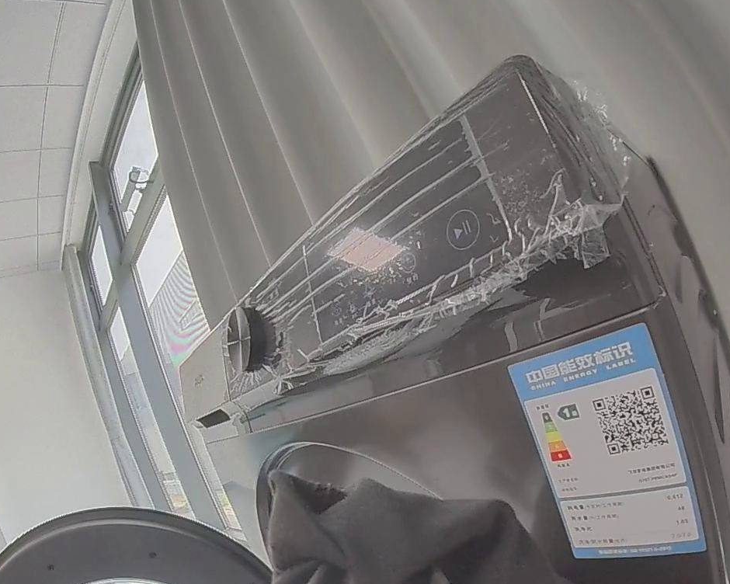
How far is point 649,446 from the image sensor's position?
0.451 feet

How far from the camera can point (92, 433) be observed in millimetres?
3042

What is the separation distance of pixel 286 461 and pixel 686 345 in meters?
0.347

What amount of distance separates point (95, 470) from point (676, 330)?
4037 millimetres

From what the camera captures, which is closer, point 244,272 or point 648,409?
point 648,409

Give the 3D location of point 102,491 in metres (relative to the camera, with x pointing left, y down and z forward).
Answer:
(2.309, 1.680, 2.883)

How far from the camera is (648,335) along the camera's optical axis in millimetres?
136

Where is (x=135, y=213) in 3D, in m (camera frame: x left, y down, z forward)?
(1.444, -0.511, 2.349)

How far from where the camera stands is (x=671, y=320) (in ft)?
0.460

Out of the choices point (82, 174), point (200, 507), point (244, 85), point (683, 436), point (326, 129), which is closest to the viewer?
point (683, 436)

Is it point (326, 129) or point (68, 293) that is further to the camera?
point (68, 293)

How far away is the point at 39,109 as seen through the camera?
6.720ft

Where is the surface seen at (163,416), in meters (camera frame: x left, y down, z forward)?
(1.366, 0.818, 2.476)

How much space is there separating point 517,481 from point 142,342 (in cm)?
289.7

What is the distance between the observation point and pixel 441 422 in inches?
8.47

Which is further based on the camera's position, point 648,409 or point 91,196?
point 91,196

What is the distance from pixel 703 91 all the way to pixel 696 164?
0.120 metres

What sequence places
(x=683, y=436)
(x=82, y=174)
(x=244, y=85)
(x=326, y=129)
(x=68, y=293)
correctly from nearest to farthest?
(x=683, y=436), (x=326, y=129), (x=244, y=85), (x=82, y=174), (x=68, y=293)

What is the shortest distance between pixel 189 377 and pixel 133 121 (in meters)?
2.514

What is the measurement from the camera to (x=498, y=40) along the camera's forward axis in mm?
593

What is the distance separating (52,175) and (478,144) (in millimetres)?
3542

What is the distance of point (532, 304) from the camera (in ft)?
0.552

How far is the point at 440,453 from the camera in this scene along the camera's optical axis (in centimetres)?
22.0
